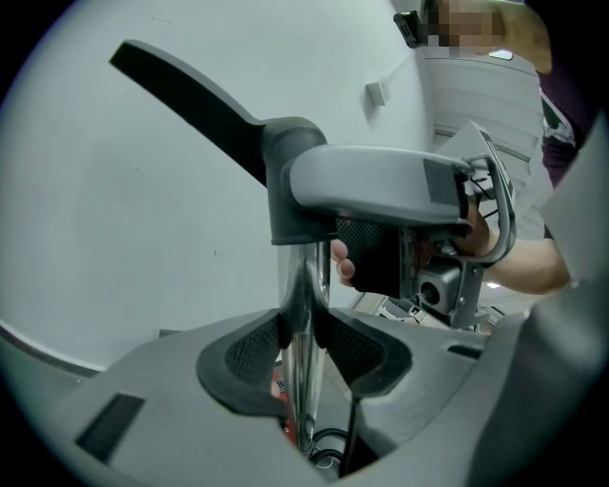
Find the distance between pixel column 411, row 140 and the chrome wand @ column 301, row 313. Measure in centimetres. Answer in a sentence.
The distance from pixel column 411, row 140 to the chrome wand @ column 301, row 313 is 109.7 centimetres.
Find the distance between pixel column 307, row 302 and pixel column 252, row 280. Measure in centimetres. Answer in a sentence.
The distance from pixel column 307, row 302 to pixel column 252, row 280 is 31.8 centimetres.
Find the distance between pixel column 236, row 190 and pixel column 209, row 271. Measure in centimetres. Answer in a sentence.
The distance from pixel column 236, row 190 to pixel column 209, row 271 is 17.3 centimetres.
